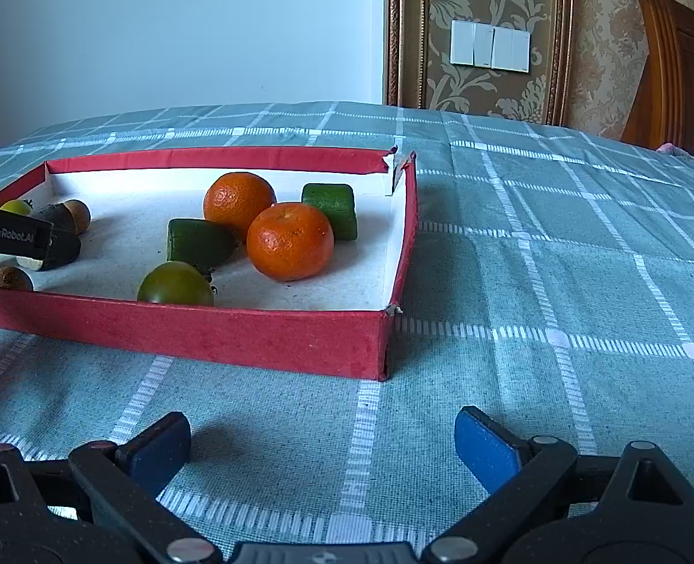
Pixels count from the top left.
Does the tray at (208, 330) sit beyond the 37 centimetres mark from the camera? no
Does the spot at pixel (430, 30) sit beyond the 200 centimetres mark from the camera? no
Does the spot at pixel (409, 190) sit beyond the 10 centimetres mark from the camera? yes
Does the spot at pixel (109, 251) sit beyond the 10 centimetres mark from the camera? yes
Does the spot at pixel (664, 411) sit beyond the 8.3 centimetres mark from the camera? yes
Does the spot at pixel (203, 480) sit beyond the 30 centimetres mark from the camera? no
Does the spot at pixel (132, 370) fall at a range of less than 42 centimetres from the camera? yes
